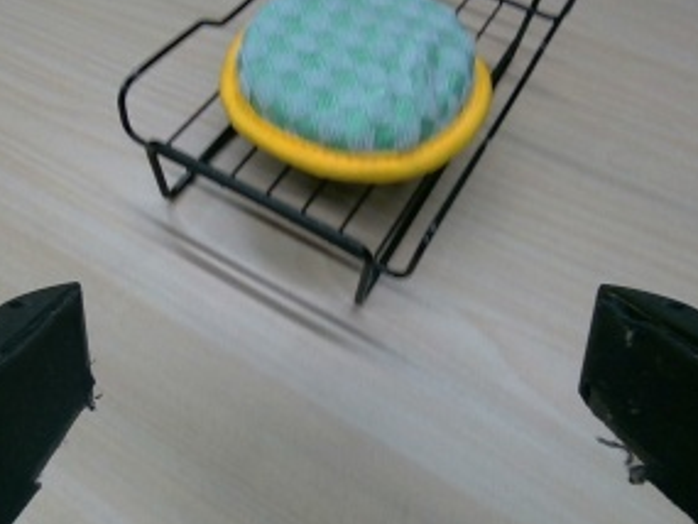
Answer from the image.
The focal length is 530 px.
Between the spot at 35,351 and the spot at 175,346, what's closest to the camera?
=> the spot at 35,351
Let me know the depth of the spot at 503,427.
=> 21.9 cm
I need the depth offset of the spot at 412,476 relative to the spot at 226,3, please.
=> -13.7 cm
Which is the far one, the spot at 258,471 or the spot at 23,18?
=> the spot at 23,18
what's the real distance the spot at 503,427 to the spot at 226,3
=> 30.0 cm
